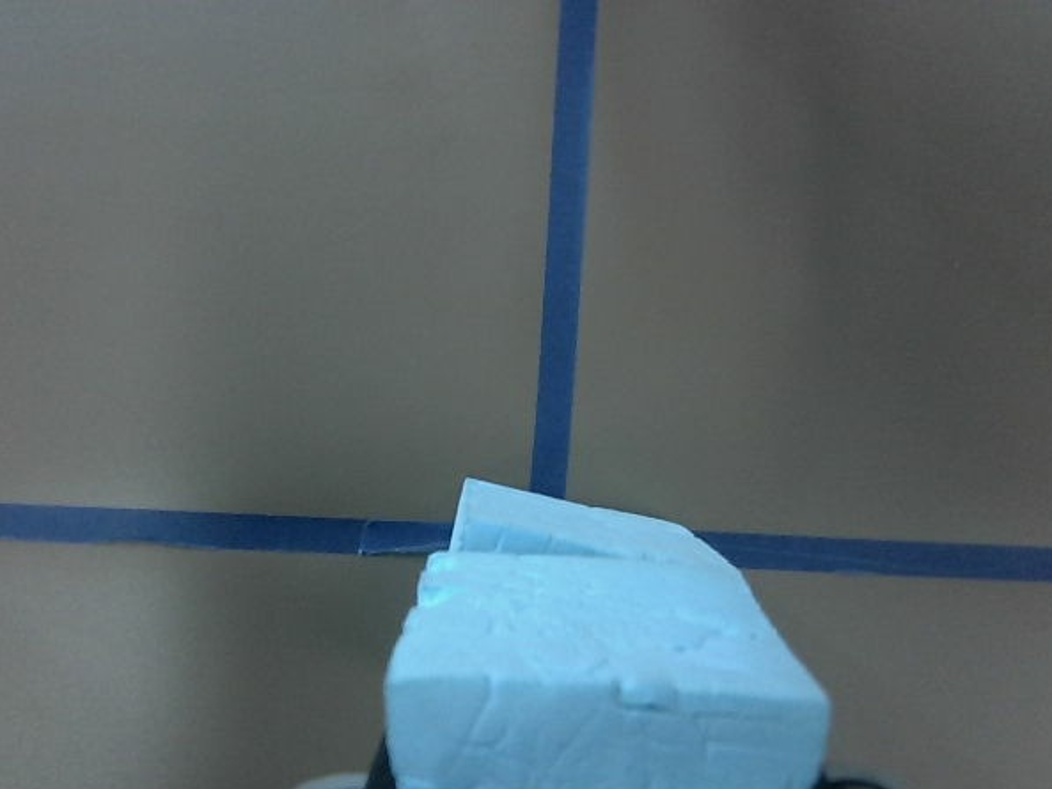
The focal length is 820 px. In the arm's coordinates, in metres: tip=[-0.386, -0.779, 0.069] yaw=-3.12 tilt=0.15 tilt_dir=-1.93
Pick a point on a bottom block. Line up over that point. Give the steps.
Bottom block: at (561, 525)
Where the gripper would land: (577, 723)
Error right in the picture ≈ 0.002 m
Error up in the picture ≈ 0.035 m
Picture right, in the arm's axes = (cos(yaw), sin(yaw)) = (cos(-3.12), sin(-3.12)) = (-1.000, -0.022)
Picture up, in the arm's axes = (-sin(yaw), cos(yaw)) = (0.022, -1.000)
Move = error right × picture right + error up × picture up = 0.002 × (-1.000, -0.022) + 0.035 × (0.022, -1.000) = (-0.001, -0.035) m
Target = tip + move = (-0.386, -0.779) + (-0.001, -0.035) = (-0.387, -0.814) m
Distance to move = √((-0.001)² + (-0.035)²) = 0.035 m
Lined up to begin with (within 0.02 m)? 0.035 ≥ 0.02, so no
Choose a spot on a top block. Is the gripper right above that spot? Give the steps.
Top block: at (607, 710)
Where the gripper would land: (577, 723)
Error right in the picture ≈ -0.001 m
Error up in the picture ≈ 0.015 m
Picture right, in the arm's axes = (cos(yaw), sin(yaw)) = (cos(-3.12), sin(-3.12)) = (-1.000, -0.022)
Picture up, in the arm's axes = (-sin(yaw), cos(yaw)) = (0.022, -1.000)
Move = error right × picture right + error up × picture up = -0.001 × (-1.000, -0.022) + 0.015 × (0.022, -1.000) = (0.001, -0.015) m
Target = tip + move = (-0.386, -0.779) + (0.001, -0.015) = (-0.385, -0.794) m
Distance to move = √(0.001² + (-0.015)²) = 0.015 m
Lined up (within 0.02 m)? 0.015 < 0.02, so yes
